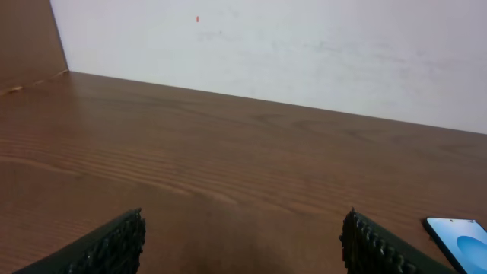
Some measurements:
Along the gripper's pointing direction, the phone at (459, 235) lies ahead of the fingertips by 14.8 centimetres.
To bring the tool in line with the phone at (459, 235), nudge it right.
